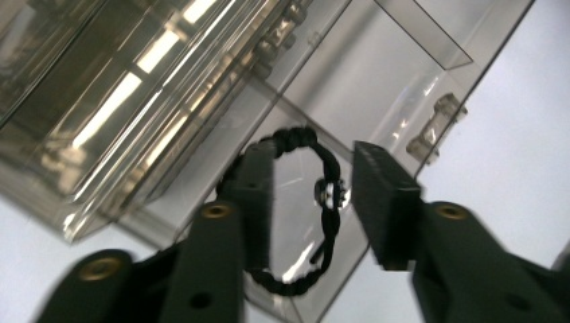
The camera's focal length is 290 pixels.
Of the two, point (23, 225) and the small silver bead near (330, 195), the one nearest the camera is the small silver bead near (330, 195).
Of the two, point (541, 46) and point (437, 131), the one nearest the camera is point (437, 131).
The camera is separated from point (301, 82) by 20.5 cm.
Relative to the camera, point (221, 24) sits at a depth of 19.5 cm.
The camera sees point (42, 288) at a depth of 18.4 cm.
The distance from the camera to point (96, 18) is 18.3 cm.
